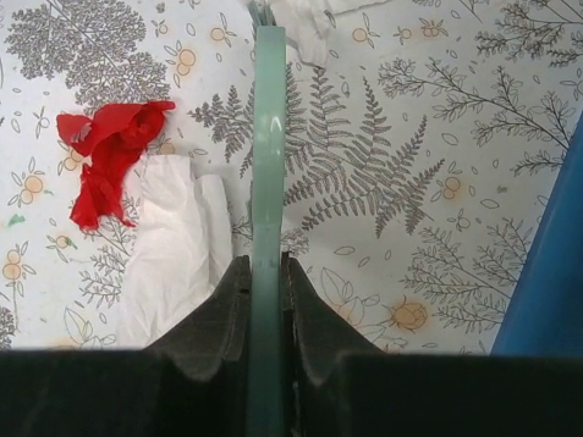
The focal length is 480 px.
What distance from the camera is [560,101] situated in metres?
0.284

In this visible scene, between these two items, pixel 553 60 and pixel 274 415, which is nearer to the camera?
pixel 274 415

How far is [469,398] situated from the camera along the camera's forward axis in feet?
0.107

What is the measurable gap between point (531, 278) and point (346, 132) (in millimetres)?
139

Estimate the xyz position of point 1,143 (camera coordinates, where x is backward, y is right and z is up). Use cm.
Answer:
(-31.2, -19.5, 5.0)

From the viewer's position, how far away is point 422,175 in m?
0.292

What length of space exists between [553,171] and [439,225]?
73 millimetres

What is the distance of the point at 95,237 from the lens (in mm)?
310

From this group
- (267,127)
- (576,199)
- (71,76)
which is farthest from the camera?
(71,76)

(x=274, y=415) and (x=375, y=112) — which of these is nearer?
(x=274, y=415)

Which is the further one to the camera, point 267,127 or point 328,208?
point 328,208

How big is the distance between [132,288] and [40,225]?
8.3 cm

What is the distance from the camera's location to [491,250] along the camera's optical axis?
291 millimetres

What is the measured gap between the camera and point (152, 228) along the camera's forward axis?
290 mm

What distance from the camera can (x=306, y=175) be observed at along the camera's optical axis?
11.71 inches

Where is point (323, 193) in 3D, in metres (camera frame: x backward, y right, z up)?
(-0.297, 0.019, 0.016)

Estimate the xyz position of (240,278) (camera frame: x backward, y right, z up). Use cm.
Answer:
(-12.1, -1.3, -1.5)

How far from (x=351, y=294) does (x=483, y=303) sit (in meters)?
0.079

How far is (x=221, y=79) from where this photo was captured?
11.76 inches

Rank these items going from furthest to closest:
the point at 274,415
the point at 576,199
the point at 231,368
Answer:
the point at 576,199, the point at 274,415, the point at 231,368

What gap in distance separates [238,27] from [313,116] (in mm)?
73

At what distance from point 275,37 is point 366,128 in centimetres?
13.7

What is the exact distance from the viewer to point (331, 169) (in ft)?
0.972
